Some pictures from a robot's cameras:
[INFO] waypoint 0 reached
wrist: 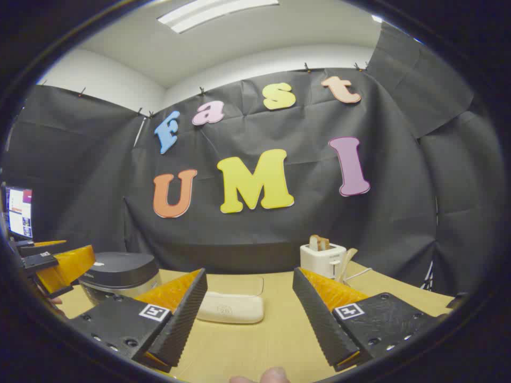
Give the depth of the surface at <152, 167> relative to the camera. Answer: 104.5 cm
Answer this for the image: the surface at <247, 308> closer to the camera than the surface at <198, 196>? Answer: Yes
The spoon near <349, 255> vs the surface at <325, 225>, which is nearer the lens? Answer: The spoon near <349, 255>
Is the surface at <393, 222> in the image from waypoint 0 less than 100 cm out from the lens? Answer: Yes
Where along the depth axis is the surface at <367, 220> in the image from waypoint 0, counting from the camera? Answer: 66.8 cm
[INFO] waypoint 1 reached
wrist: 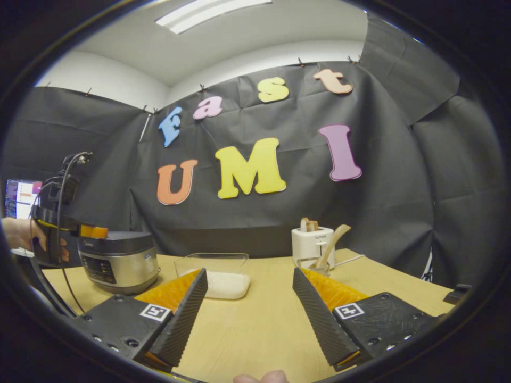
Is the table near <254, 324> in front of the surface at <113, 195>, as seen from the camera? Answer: Yes
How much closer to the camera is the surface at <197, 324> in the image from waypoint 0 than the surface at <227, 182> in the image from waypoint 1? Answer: 59.1 cm
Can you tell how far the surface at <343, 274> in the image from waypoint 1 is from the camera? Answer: 43.9 cm
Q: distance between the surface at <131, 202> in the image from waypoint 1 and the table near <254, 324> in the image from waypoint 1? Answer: 125.3 cm
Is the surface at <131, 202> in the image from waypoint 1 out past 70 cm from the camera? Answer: Yes
